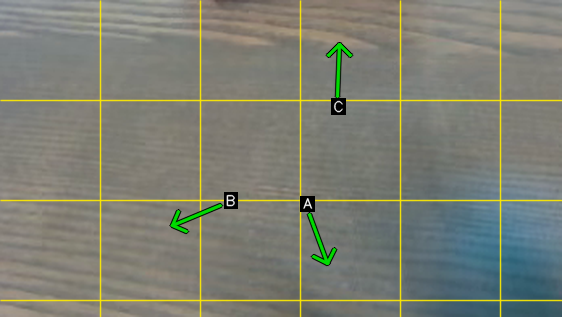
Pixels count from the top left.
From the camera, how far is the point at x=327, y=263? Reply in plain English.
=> It's roughly 22.1 cm from the lens.
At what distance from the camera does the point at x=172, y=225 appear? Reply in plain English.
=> 24.5 cm from the camera.
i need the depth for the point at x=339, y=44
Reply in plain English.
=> It's roughly 30.2 cm from the lens.
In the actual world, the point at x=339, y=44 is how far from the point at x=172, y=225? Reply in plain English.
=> Close to 13.9 cm.
